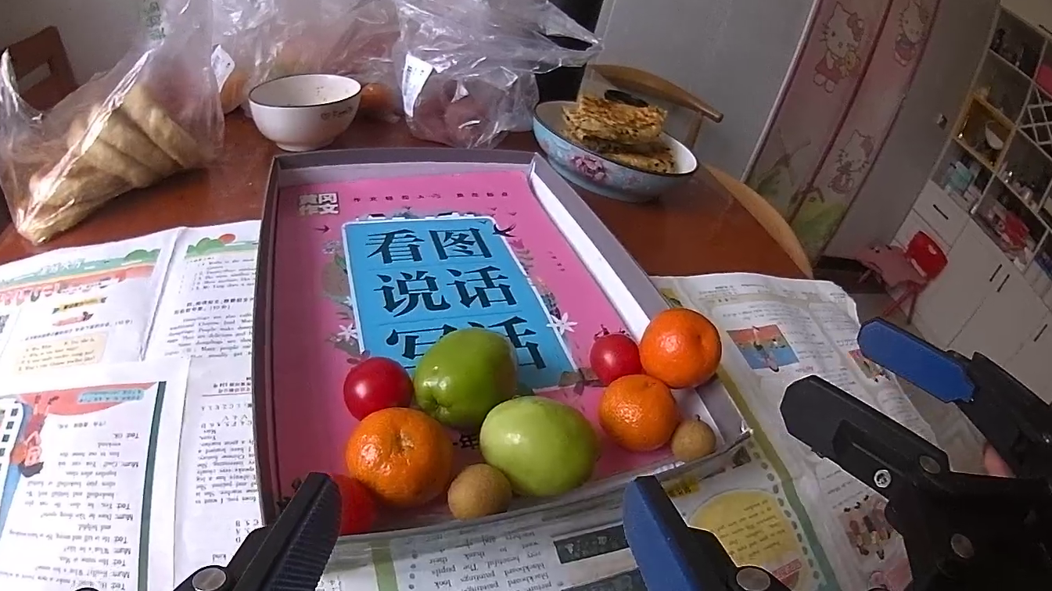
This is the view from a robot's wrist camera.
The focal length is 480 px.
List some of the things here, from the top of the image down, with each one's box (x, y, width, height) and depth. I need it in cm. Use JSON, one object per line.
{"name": "wooden chair", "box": [591, 64, 222, 214], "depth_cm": 113.6}
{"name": "white bowl", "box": [249, 74, 112, 78], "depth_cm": 37.0}
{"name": "stacked brown flatbread", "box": [562, 95, 112, 78], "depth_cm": 41.6}
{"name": "blue floral bowl", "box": [533, 102, 165, 100], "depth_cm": 42.2}
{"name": "green fruit", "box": [414, 328, 103, 102], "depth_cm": 20.7}
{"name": "red tomato", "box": [589, 333, 54, 52], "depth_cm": 25.1}
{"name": "red tomato", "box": [343, 357, 71, 63], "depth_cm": 20.4}
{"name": "green fruit", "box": [479, 396, 121, 101], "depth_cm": 18.8}
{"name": "green fruit", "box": [447, 464, 65, 55], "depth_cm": 18.1}
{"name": "red tomato", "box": [332, 475, 44, 60], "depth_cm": 16.6}

